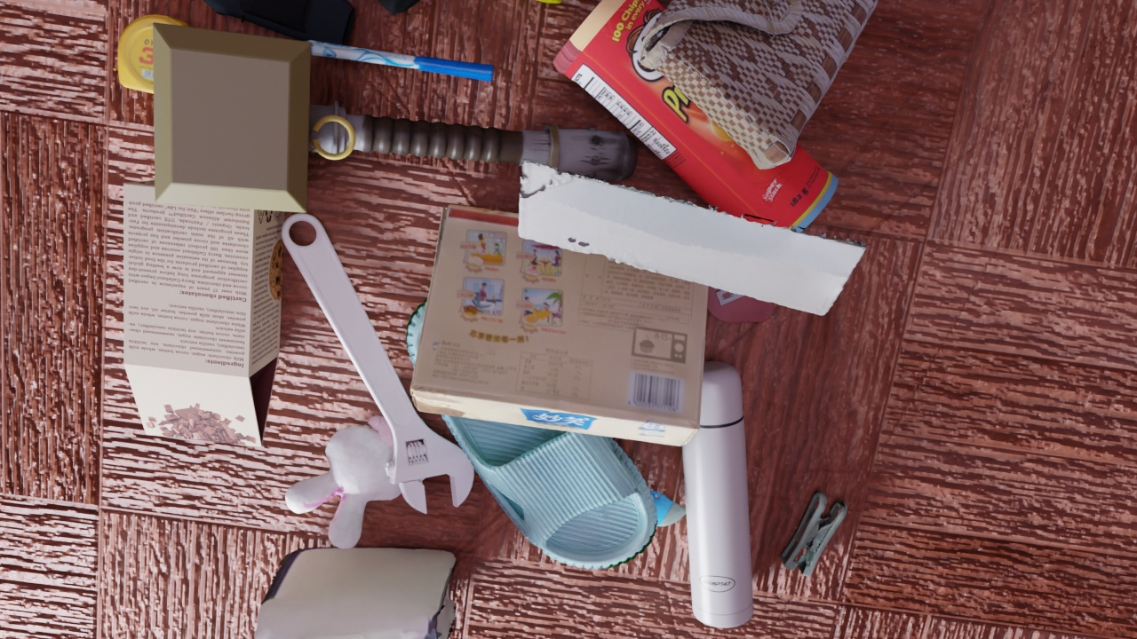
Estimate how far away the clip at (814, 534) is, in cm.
71.2
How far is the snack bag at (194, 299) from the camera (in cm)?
64.5
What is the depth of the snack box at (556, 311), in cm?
61.7
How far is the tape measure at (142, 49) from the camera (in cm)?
62.1
